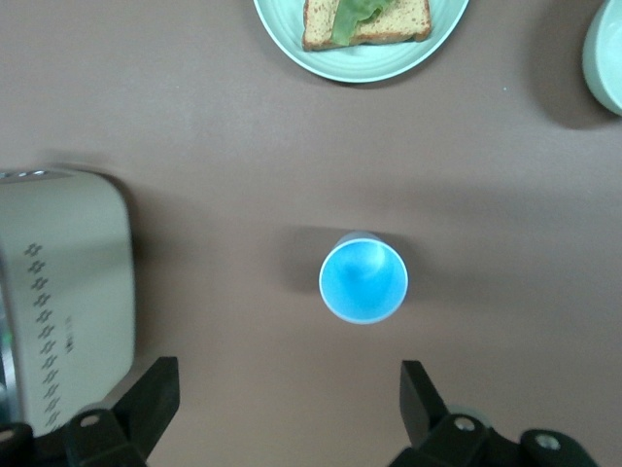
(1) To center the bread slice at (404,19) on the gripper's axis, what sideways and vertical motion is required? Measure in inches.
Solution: It's 3.6 in to the right and 9.4 in up in the gripper's frame.
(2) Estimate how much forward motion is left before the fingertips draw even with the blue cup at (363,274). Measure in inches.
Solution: The blue cup at (363,274) is 9.7 in ahead.
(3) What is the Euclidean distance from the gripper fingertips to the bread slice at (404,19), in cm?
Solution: I'd put it at 31.9 cm.
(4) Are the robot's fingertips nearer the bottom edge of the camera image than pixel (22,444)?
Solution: No.
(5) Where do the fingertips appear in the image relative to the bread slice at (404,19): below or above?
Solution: The fingertips appear below the bread slice at (404,19) in the image.
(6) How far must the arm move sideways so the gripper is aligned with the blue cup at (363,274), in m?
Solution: Probably 0.064 m to the right.
